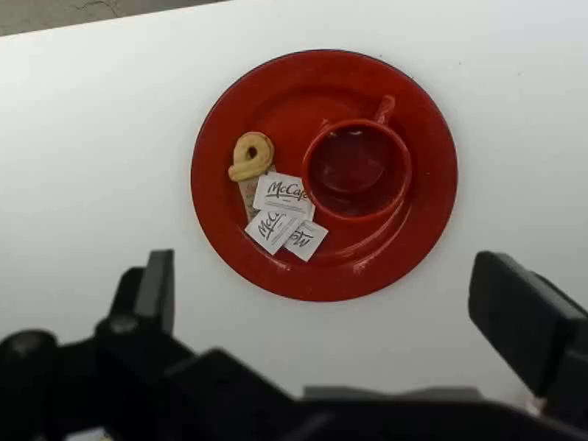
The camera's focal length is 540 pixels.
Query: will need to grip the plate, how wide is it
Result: around 26.8cm
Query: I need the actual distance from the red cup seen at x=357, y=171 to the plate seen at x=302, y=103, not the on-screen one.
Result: around 8.8cm
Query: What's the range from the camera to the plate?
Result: around 54.2cm
